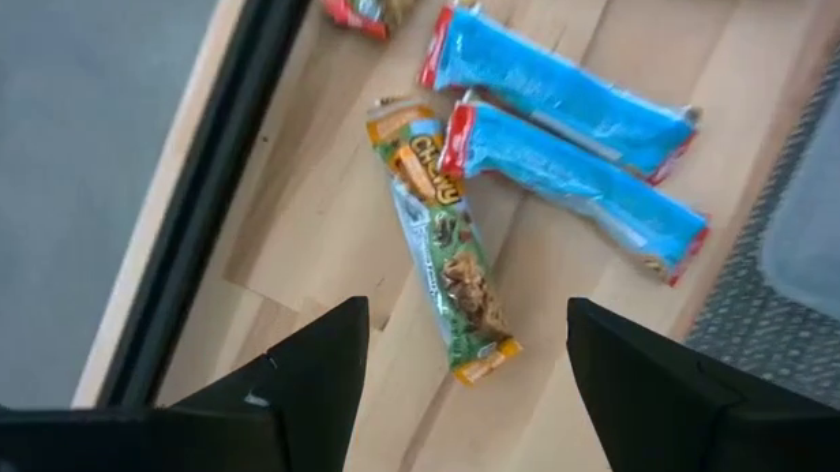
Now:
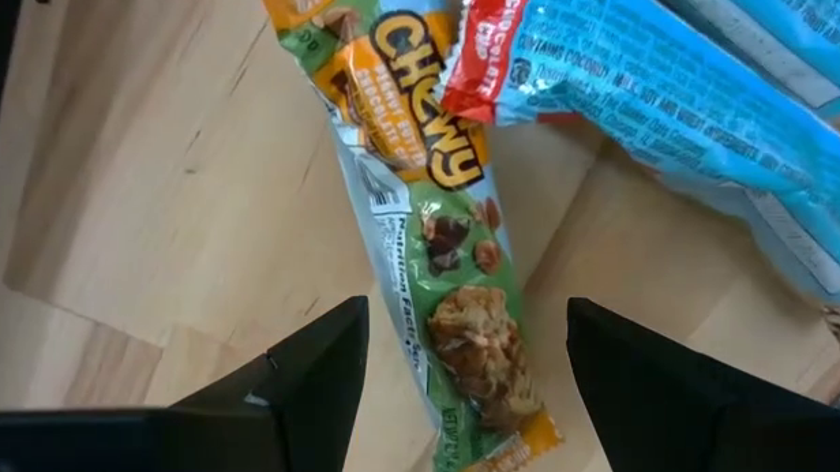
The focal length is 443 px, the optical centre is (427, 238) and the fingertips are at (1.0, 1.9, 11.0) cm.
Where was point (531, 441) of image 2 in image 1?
[505, 352]
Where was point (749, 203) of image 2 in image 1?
[586, 205]
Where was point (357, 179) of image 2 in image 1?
[404, 209]
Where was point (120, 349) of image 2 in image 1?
[276, 313]
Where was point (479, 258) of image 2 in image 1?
[461, 237]
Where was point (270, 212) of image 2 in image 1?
[360, 232]
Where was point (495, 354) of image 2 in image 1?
[474, 287]
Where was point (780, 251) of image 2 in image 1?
[609, 229]
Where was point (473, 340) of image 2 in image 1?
[463, 280]
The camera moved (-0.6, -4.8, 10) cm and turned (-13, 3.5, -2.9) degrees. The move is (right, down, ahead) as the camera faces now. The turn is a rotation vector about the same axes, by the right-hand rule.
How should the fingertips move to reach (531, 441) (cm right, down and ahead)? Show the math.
Same point in image 1: (505, 352)
Lens distortion: small
Without the rotation = (505, 352) rotated by (13, -3.5, 2.9) degrees = (472, 252)
Disparity in y = 252 - 441 = -189 px
Pixels from centre = 252 - 238 = 14 px
Depth = (focal length * move down - pixels from centre * move ahead) / disparity = (443 * (-4.8) - 14 * 10) / (-189) = (-2126.4 - 140) / (-189) = -2266.4 / (-189) = 12.0 cm
Right of the camera = (x - centre x) * depth / focal length = (531 - 427) * 12.0 / 443 = 2.8 cm
Down from the camera = (y - centre y) * depth / focal length = (441 - 238) * 12.0 / 443 = 5.5 cm
From the fingertips = (right, down, depth) - fingertips = (2.8, 5.5, 12.0) - (1.0, 1.9, 11.0) = (1.8, 3.6, 1.0) cm
Between the fingers? no
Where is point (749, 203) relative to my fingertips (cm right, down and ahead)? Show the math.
Same point in image 1: (586, 205)
Lens distortion: small
Without the rotation = (586, 205) rotated by (13, -3.5, 2.9) degrees = (566, 110)
Disparity in x = 566 - 749 = -183 px
Pixels from centre = 566 - 427 = 139 px
Depth = (focal length * move right - pixels from centre * move ahead) / disparity = (443 * (-0.6) - 139 * 10) / (-183) = (-265.8 - 1390) / (-183) = -1655.8 / (-183) = 9.0 cm
Right of the camera = (x - centre x) * depth / focal length = (749 - 427) * 9.0 / 443 = 6.5 cm
Down from the camera = (y - centre y) * depth / focal length = (203 - 238) * 9.0 / 443 = -0.7 cm
From the fingertips = (right, down, depth) - fingertips = (6.5, -0.7, 9.0) - (1.0, 1.9, 11.0) = (5.5, -2.6, -2.0) cm
Between the fingers? no
